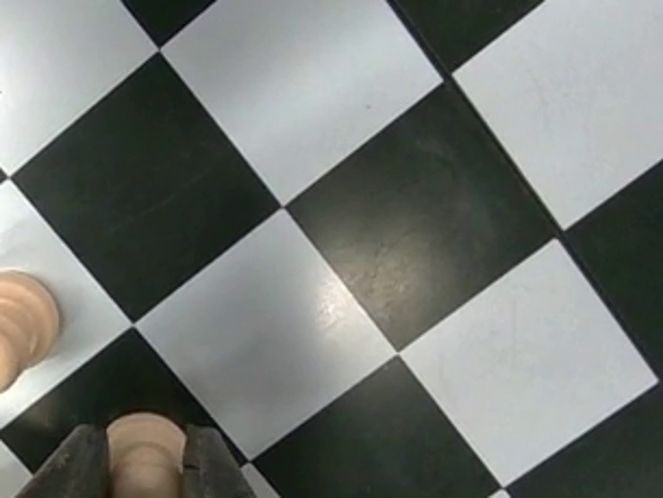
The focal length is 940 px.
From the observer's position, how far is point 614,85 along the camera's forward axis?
15.5 centimetres

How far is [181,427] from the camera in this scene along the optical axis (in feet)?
0.515

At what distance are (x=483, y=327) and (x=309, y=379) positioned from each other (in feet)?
0.098

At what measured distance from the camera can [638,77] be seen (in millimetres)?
155

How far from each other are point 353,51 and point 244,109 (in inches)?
0.74

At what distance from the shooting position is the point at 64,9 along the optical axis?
143 millimetres

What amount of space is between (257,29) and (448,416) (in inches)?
2.81

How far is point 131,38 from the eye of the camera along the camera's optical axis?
5.70 inches

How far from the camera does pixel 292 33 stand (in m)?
0.148

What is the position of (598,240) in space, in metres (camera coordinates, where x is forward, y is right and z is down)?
(0.160, 0.042, -0.001)

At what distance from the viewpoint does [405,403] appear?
0.161 m

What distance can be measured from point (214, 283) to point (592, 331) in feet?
0.207

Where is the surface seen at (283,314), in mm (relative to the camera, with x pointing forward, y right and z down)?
(156, -8, 11)

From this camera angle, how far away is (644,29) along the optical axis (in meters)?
0.154

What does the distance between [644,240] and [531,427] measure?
0.036 metres

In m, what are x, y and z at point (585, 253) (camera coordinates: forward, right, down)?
(0.160, 0.040, 0.001)

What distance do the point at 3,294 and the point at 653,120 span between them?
106mm

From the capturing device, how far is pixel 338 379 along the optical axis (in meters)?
0.159
